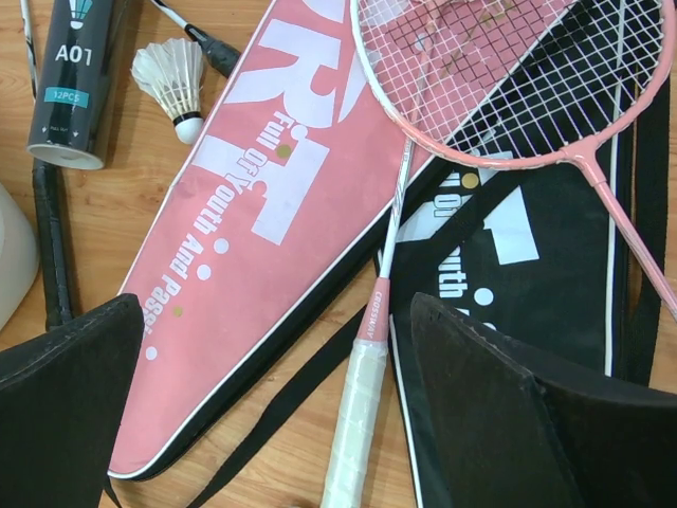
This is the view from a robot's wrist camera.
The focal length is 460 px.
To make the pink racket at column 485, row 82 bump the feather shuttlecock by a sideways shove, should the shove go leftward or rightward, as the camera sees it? Leftward
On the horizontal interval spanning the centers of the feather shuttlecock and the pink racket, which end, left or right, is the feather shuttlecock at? Left
